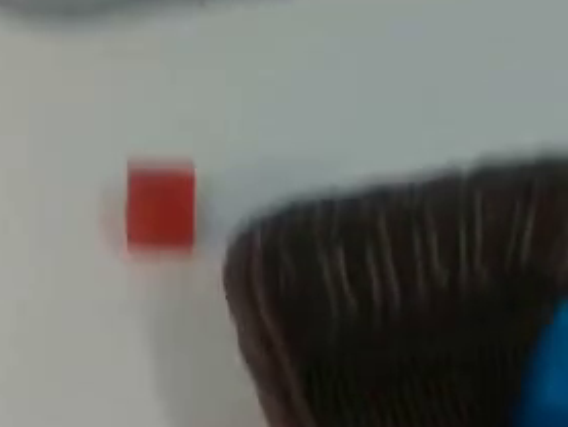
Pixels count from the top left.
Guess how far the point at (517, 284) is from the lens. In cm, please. 55.8
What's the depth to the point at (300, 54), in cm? 66.9
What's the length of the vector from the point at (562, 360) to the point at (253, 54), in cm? 26.8
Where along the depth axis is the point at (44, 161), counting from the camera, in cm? 60.6
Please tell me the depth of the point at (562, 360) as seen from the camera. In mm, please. 472
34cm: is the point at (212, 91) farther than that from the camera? Yes.
